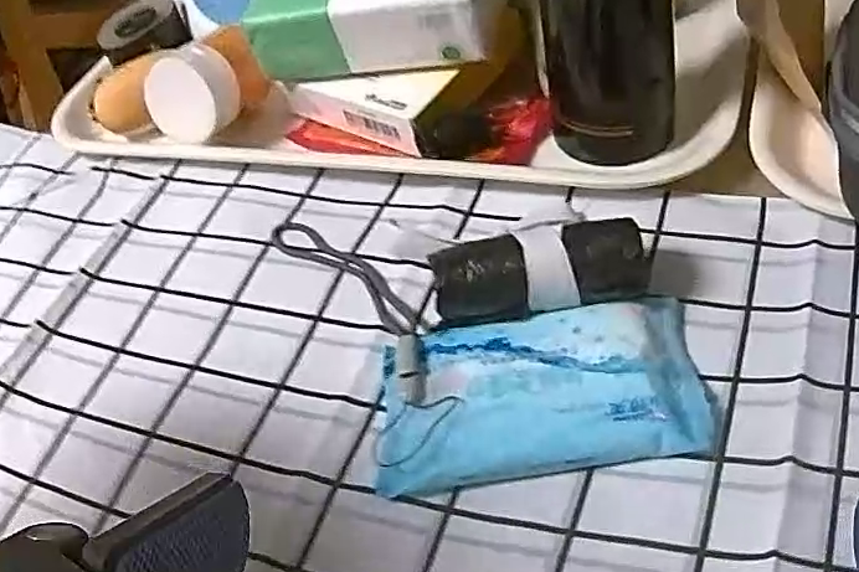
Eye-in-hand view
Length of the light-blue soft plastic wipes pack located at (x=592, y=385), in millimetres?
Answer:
about 127 millimetres
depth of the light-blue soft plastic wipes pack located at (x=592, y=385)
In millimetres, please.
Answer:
about 355 millimetres
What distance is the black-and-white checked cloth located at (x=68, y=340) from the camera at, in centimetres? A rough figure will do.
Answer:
about 42 centimetres
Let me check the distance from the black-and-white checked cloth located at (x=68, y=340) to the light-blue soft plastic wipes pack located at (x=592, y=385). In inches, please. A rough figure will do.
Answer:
about 10 inches
